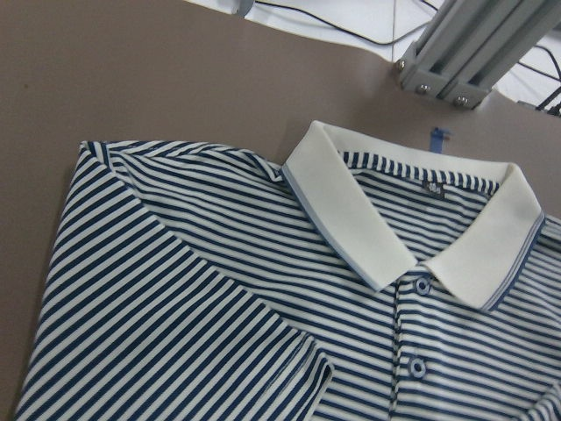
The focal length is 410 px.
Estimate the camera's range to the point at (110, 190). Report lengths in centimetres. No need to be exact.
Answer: around 22 cm
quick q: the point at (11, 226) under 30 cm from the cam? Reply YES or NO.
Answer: YES
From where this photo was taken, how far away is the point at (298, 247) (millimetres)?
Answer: around 248 mm
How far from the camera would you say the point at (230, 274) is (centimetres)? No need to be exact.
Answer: around 23 cm
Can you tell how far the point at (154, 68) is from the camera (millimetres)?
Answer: around 276 mm
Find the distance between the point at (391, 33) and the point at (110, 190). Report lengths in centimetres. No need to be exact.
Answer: around 43 cm
